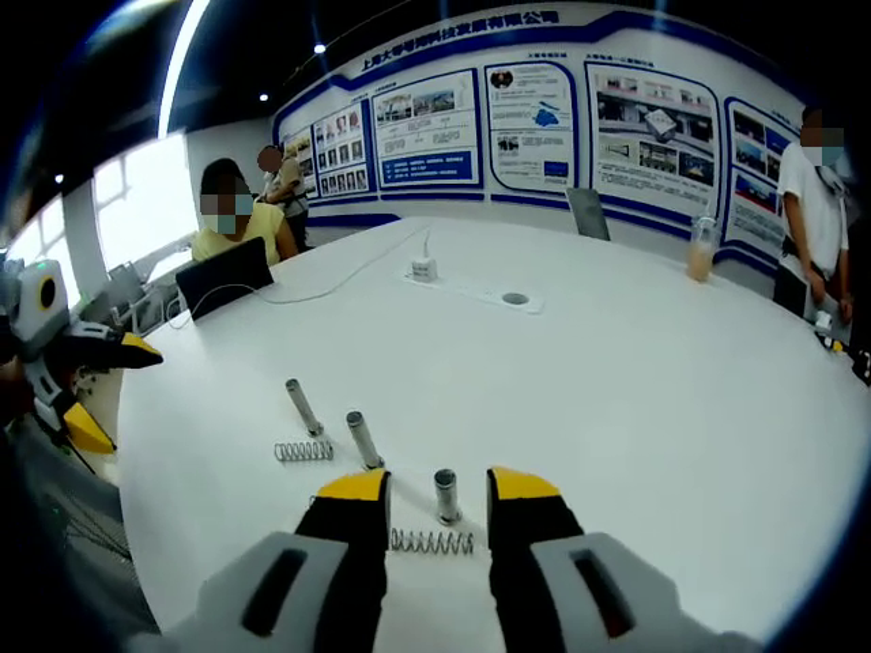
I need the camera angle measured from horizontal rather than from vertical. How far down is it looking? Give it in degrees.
31
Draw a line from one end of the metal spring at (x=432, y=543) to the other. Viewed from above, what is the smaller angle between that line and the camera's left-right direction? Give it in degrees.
4
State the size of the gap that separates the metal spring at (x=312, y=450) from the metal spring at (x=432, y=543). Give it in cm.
8.6
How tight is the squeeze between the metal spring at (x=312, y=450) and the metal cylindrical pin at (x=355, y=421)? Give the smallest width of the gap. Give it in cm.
3.5
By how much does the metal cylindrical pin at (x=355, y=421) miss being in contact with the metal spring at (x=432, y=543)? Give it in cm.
5.2
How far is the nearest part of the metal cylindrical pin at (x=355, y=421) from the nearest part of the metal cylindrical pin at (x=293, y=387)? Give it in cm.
5.7
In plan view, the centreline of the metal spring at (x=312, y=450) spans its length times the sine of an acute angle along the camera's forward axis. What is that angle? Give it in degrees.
7
